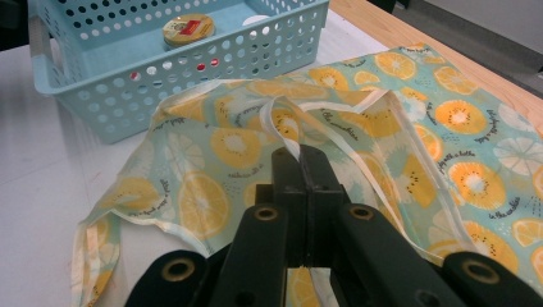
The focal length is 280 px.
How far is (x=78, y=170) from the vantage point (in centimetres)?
27.7

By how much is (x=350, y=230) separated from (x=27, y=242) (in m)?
0.289

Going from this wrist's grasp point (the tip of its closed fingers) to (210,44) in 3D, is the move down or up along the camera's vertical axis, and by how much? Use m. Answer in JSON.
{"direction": "up", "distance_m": 0.109}

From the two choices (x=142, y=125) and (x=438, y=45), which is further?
(x=438, y=45)

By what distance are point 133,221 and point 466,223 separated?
27.8 cm

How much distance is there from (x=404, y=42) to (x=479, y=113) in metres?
0.175

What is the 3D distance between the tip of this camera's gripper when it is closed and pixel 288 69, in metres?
0.256

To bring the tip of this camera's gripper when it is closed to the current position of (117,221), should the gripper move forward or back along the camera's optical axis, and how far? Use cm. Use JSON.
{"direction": "forward", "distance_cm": 12.8}

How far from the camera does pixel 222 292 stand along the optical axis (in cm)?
4.9

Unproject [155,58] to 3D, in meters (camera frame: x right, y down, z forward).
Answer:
(-0.103, -0.085, 0.247)

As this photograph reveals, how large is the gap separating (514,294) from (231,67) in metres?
0.285

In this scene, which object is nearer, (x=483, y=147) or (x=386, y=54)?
(x=483, y=147)

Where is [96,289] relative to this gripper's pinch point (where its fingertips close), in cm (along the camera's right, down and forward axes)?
(-14.1, 9.7, 9.6)

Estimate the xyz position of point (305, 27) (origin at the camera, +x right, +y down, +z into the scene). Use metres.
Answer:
(0.037, -0.137, 0.301)

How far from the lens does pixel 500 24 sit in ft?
4.409

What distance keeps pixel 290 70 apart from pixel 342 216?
29.8cm

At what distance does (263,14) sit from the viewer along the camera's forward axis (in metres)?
0.425

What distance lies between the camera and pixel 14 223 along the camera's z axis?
247 millimetres

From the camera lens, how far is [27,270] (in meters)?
0.222

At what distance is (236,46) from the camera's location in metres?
0.277

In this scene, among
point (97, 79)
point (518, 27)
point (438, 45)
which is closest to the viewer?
point (97, 79)

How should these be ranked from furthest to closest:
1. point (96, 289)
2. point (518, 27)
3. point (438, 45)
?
point (518, 27) → point (438, 45) → point (96, 289)

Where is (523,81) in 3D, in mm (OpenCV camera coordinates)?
(1170, -334, 1284)

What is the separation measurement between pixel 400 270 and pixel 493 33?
1.816 meters

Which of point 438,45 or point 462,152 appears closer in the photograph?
point 462,152

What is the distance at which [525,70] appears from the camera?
1313 mm

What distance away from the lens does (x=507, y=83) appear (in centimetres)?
35.4
